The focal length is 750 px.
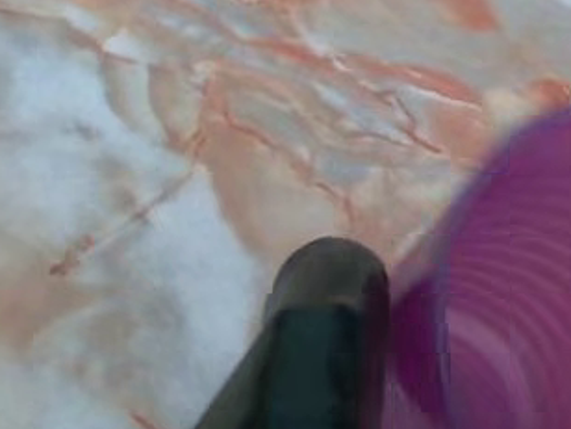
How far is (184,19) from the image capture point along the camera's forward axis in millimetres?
240

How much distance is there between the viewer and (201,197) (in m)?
0.205

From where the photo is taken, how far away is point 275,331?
0.075 metres

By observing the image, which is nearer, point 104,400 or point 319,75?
point 104,400

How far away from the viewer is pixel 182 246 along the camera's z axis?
0.646 feet

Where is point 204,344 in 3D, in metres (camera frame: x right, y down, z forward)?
(-0.019, 0.031, 0.183)

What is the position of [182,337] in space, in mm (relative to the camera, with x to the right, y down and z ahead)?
(-24, 30, 183)

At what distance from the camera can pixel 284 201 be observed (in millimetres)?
208

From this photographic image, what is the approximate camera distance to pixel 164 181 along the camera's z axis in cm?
20.7

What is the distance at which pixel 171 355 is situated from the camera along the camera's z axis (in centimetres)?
18.0

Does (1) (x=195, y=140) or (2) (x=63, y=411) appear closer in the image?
(2) (x=63, y=411)

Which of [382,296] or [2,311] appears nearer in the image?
[382,296]

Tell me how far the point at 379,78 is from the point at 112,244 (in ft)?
0.319

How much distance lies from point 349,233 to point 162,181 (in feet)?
0.170

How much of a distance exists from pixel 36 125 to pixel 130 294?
57 millimetres

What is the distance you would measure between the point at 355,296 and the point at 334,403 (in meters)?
0.018

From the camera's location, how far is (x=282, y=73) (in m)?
0.233

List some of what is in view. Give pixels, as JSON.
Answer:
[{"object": "cup", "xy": [562, 357]}]
